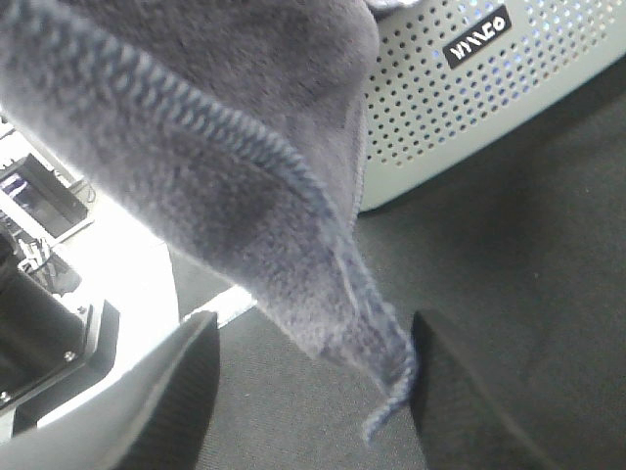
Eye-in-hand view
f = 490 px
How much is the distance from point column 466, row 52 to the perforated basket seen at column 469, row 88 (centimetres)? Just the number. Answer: 3.0
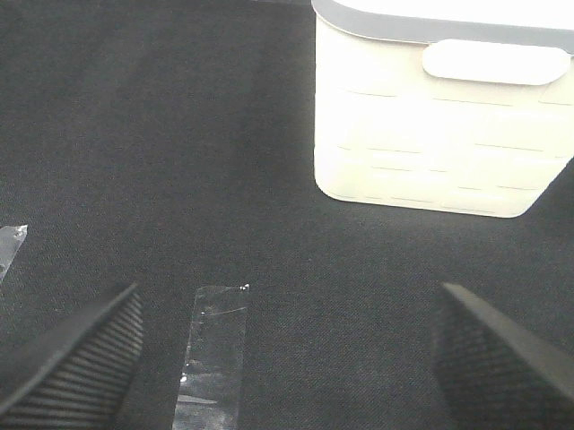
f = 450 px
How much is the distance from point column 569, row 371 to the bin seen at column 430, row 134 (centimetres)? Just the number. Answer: 28.6
